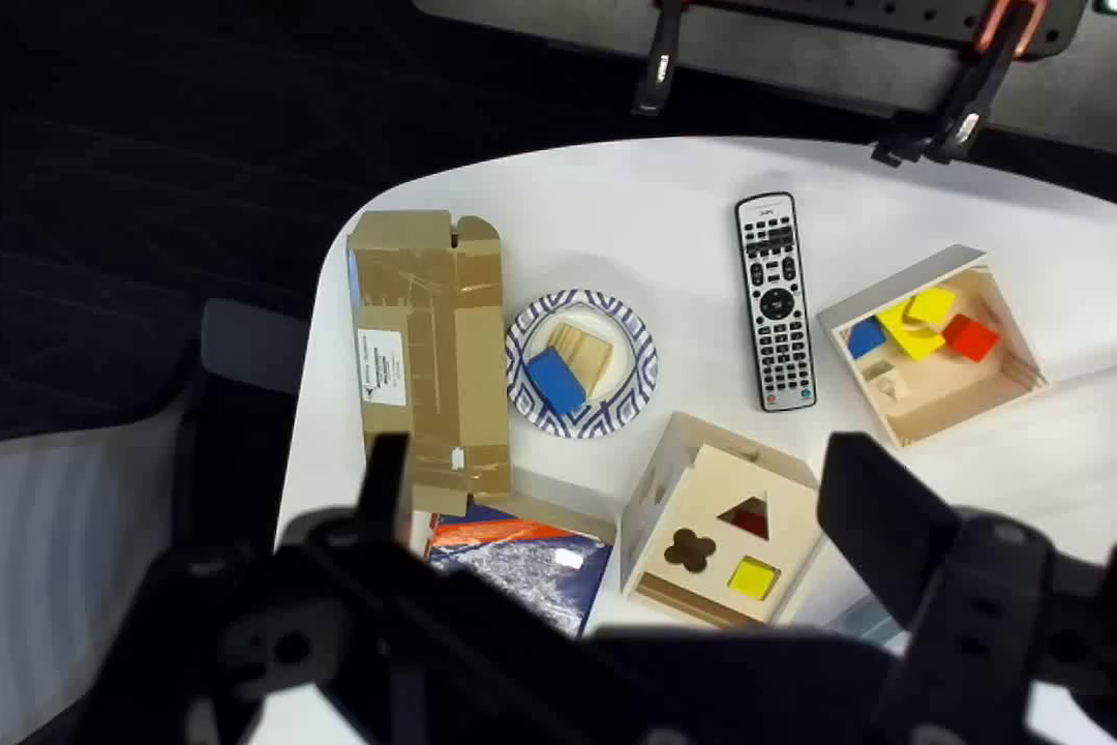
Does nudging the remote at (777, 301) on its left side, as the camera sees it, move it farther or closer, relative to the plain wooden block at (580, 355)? Farther
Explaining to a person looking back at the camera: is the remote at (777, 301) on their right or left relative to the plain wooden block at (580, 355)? Left
